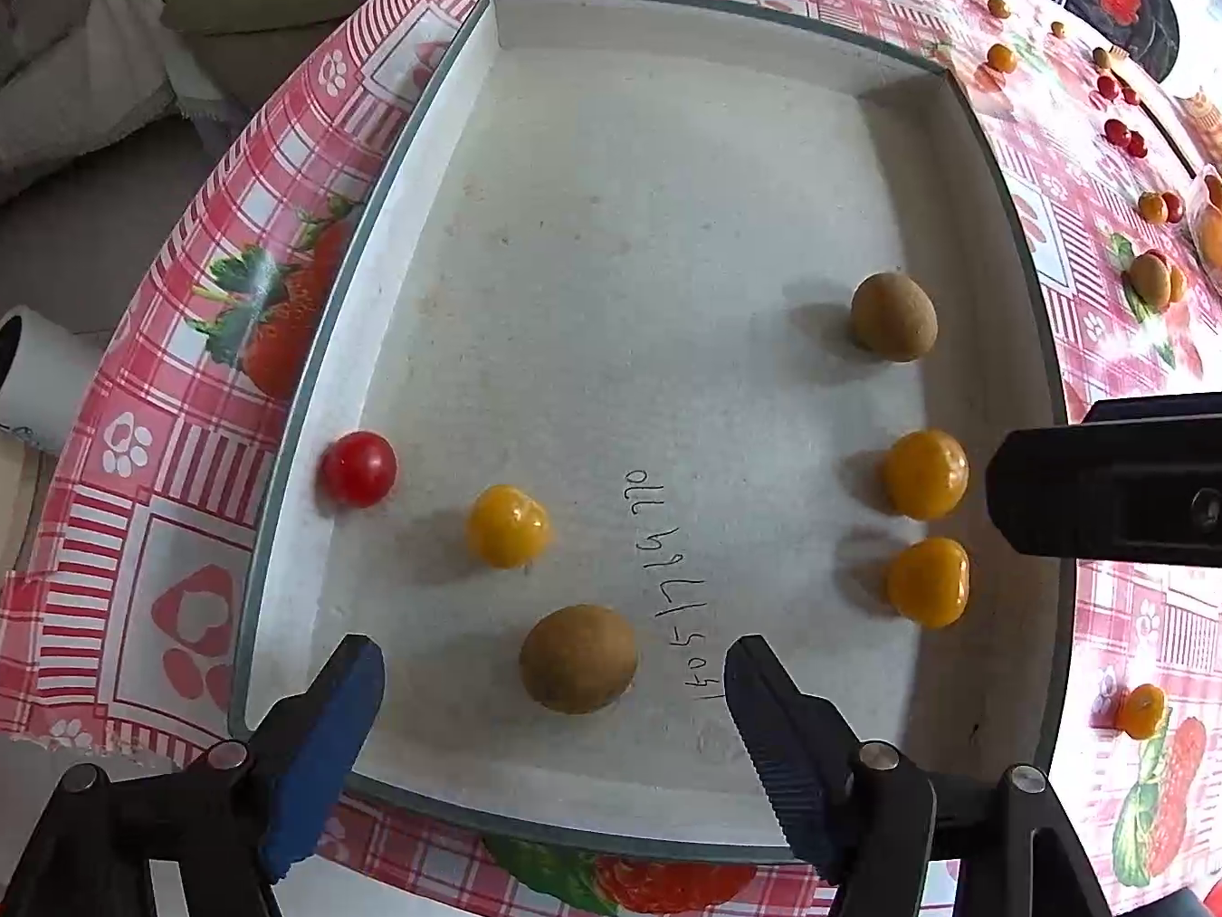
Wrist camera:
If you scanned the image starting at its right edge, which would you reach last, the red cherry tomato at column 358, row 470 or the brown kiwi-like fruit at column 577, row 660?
the red cherry tomato
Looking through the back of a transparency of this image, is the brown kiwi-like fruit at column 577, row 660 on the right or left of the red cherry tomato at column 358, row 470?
left
